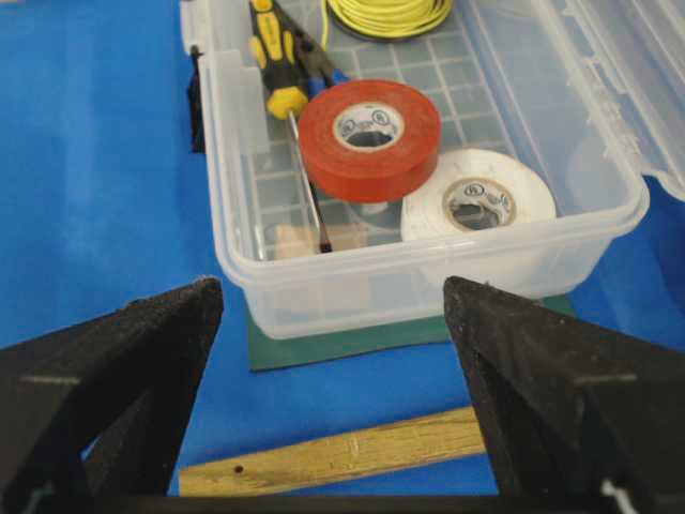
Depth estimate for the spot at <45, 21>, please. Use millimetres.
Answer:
493 millimetres
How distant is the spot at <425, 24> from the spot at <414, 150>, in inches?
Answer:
5.6 inches
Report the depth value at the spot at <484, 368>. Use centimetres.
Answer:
13.9 centimetres
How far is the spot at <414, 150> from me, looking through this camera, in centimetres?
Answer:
36.2 centimetres
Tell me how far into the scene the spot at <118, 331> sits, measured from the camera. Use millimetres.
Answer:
114 millimetres
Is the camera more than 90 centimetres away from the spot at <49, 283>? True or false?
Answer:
false
